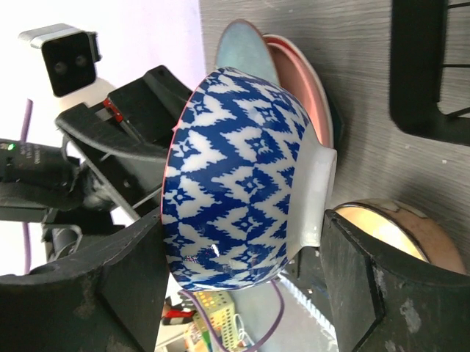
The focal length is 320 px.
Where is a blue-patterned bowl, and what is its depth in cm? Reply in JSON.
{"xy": [233, 209], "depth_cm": 11.6}
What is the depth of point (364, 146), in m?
0.321
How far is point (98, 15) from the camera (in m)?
0.567
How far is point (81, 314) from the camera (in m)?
0.064
